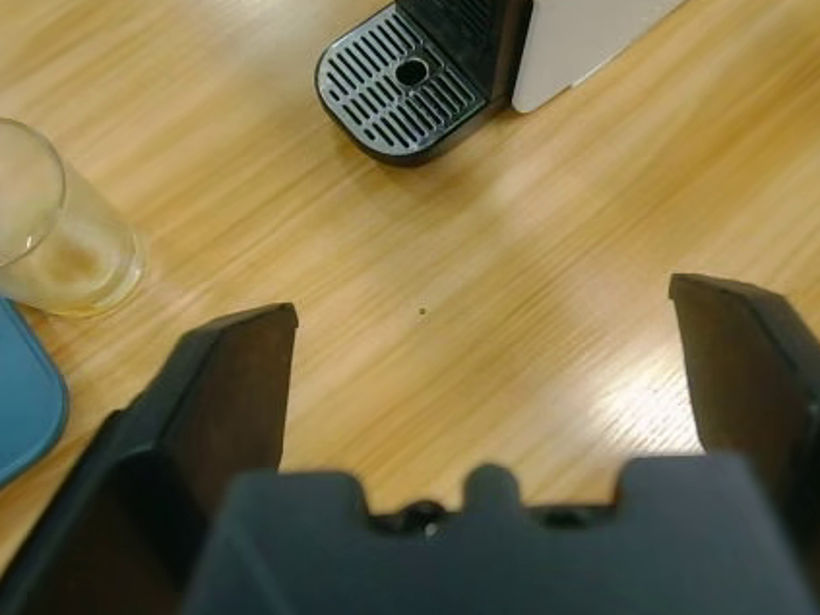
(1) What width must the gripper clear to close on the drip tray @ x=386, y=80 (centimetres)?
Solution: Approx. 8.3 centimetres.
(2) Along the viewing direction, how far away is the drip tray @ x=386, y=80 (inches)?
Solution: Approx. 13.1 inches.
